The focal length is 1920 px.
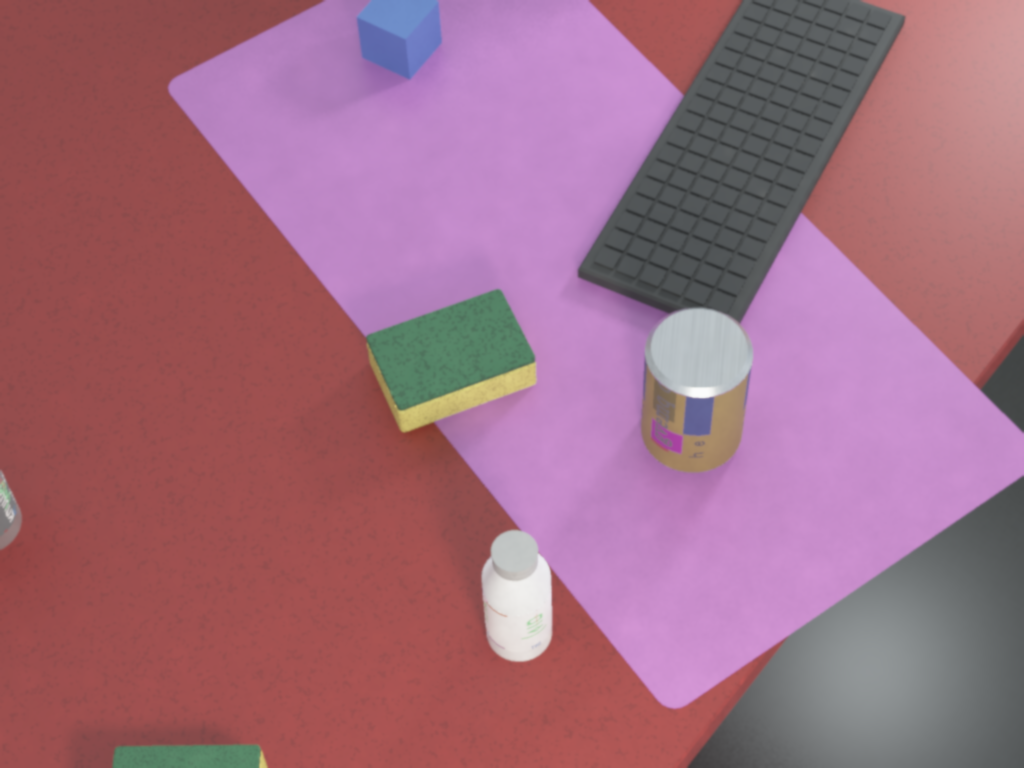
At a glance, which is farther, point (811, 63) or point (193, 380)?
point (811, 63)

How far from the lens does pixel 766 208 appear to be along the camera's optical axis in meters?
1.495

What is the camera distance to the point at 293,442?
1.411m

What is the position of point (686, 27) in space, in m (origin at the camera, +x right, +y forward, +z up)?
(0.148, 1.625, 0.302)

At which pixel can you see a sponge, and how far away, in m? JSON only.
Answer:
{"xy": [451, 359], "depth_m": 1.403}

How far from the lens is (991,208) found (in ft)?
4.956

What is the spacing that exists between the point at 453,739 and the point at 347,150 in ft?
1.705

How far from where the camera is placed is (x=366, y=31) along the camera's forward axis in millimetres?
1582

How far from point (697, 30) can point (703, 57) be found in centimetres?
3.1

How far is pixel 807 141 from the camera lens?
153.0 cm

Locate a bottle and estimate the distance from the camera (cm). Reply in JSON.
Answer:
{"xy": [517, 597], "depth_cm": 123.7}

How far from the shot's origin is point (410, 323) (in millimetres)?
1422

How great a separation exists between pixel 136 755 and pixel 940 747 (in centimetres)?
113.5

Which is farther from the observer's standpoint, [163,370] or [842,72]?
[842,72]

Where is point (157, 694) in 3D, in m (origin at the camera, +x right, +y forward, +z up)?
(-0.241, 1.304, -0.211)

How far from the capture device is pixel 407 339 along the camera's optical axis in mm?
1414

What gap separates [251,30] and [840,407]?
0.606m

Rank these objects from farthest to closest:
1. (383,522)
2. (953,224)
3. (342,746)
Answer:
1. (953,224)
2. (383,522)
3. (342,746)

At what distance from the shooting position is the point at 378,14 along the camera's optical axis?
1575mm
